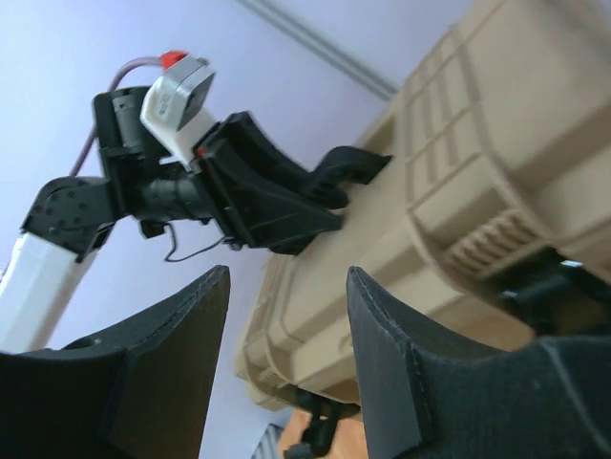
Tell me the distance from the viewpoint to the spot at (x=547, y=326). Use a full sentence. The z-distance from the camera to the spot at (x=547, y=326) is 19.6 cm.
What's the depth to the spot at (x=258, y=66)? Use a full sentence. Looking through the camera, the spot at (x=258, y=66) is about 71.4 cm away.
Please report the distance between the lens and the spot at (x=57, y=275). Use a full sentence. Along the camera's viewing axis, the spot at (x=57, y=275) is 33.6 cm out.
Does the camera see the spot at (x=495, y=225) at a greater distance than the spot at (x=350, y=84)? No.
